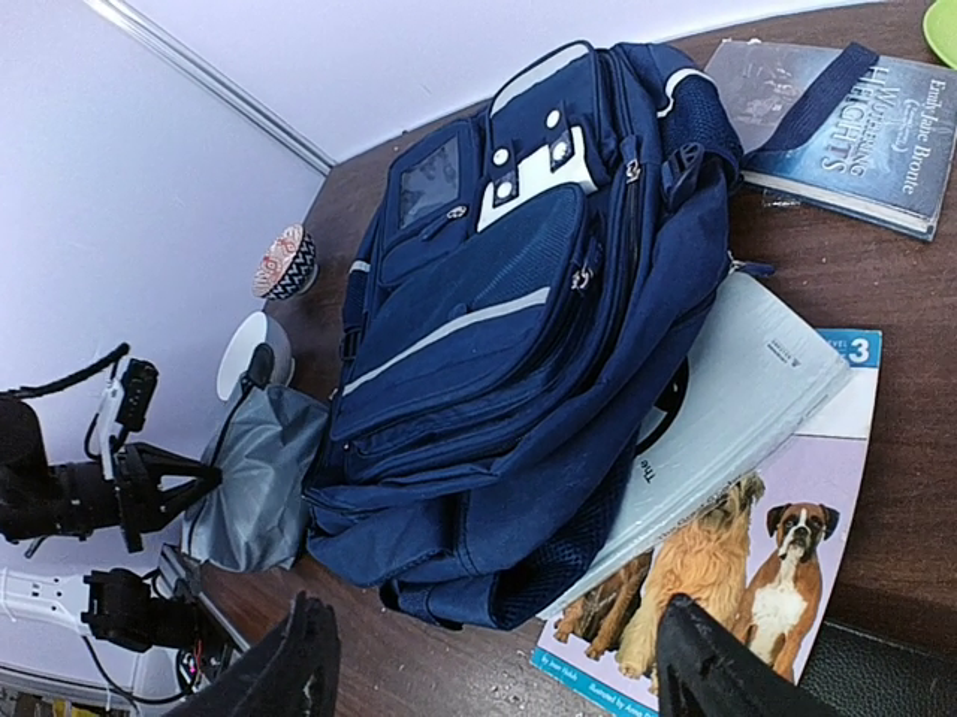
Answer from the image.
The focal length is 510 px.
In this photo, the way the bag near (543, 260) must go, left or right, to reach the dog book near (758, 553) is right.
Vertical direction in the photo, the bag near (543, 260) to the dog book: down.
